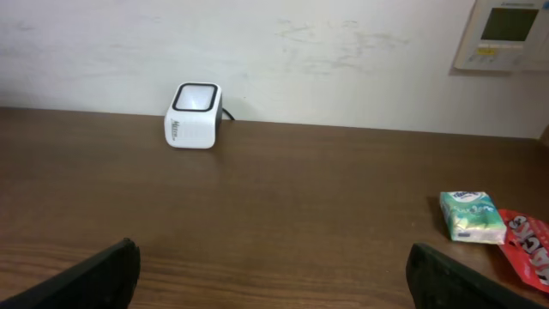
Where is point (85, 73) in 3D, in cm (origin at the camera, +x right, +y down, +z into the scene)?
(-40.8, -17.6, 60.3)

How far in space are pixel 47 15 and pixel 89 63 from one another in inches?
4.26

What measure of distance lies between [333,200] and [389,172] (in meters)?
0.138

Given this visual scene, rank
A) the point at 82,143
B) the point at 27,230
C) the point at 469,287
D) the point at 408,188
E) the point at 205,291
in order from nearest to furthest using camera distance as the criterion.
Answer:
the point at 469,287
the point at 205,291
the point at 27,230
the point at 408,188
the point at 82,143

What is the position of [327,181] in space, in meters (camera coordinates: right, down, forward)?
(0.087, 0.044, 0.439)

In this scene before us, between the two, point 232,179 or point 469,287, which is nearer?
point 469,287

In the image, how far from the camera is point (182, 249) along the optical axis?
0.310m

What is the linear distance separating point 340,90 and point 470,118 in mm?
292

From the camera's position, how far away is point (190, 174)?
440 millimetres

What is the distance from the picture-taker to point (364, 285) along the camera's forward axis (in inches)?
11.01

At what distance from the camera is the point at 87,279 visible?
0.070 m

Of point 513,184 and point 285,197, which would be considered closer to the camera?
point 285,197

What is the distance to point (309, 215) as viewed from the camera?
366 millimetres

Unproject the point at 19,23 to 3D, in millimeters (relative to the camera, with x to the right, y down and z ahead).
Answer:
(-514, -265, 562)

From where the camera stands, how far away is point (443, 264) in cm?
7.6

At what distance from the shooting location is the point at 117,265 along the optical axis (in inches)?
3.25

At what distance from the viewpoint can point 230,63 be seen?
579 millimetres

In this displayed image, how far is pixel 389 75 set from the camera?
1.873ft

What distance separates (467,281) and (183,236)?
308 millimetres

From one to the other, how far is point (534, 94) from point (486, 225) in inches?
17.33

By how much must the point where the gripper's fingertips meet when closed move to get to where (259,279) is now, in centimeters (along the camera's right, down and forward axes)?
(-1.2, 9.2, 18.6)

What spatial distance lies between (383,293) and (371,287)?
0.013 meters

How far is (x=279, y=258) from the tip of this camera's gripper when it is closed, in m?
0.224

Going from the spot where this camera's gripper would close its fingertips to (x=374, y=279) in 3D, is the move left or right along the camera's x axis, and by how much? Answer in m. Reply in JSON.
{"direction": "right", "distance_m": 0.106}

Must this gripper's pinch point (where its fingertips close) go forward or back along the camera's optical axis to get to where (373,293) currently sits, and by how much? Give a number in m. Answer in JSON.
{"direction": "forward", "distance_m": 0.177}

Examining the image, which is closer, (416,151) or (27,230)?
(27,230)

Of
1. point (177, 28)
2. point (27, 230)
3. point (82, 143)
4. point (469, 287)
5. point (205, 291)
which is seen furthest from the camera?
point (177, 28)
